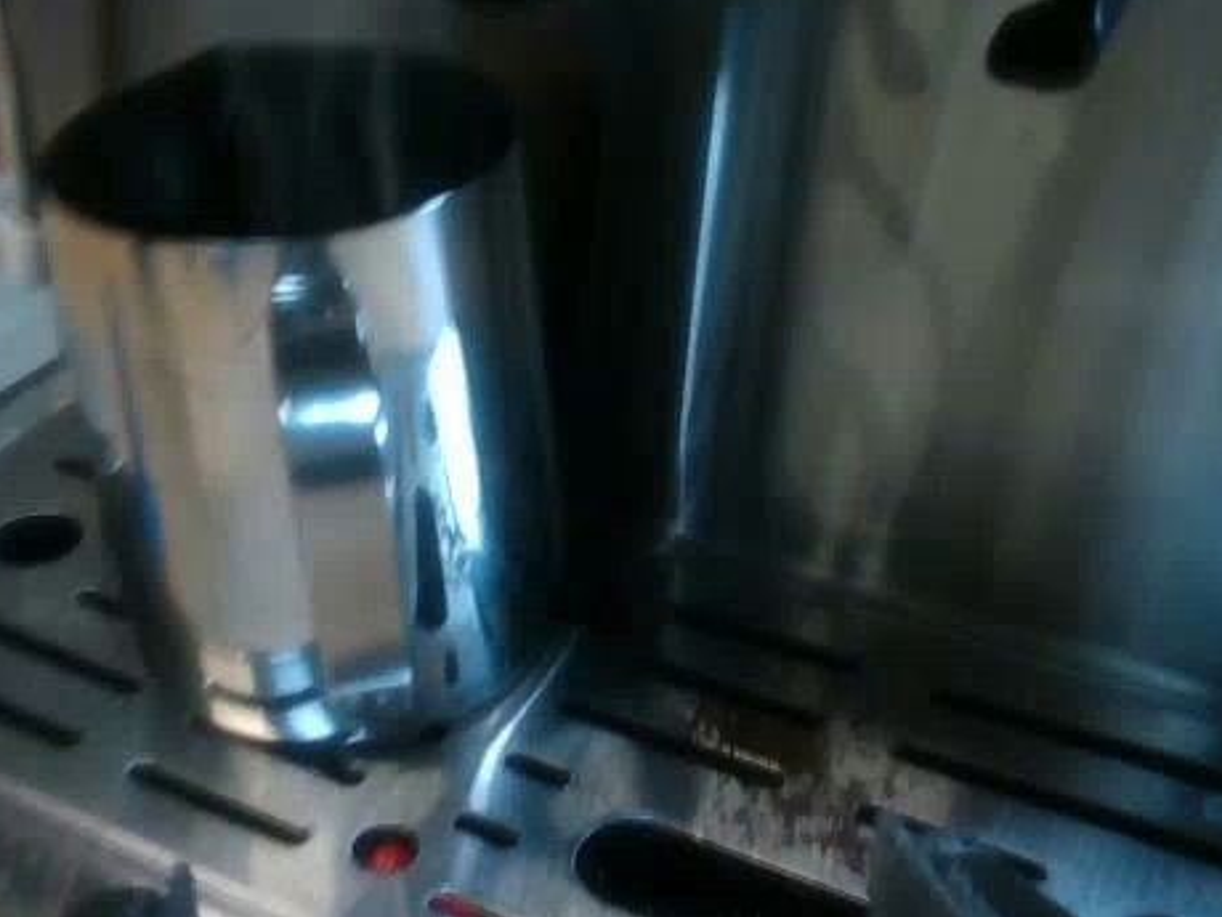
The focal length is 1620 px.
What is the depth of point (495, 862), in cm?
25.2
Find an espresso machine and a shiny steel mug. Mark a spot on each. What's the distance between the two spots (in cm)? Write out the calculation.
Espresso machine: pixel (875, 506), depth ~ 28.8 cm
Shiny steel mug: pixel (386, 578), depth ~ 25.2 cm
Offset across the image ~ 8.5 cm
Depth offset = 28.8 - 25.2 = 3.6 cm
Straight-line distance = sqrt(offset across the image**2 + depth offset**2) = sqrt(8.5**2 + 3.6**2) = 9.2 cm
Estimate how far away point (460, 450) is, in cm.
24.6
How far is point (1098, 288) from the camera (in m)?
0.24
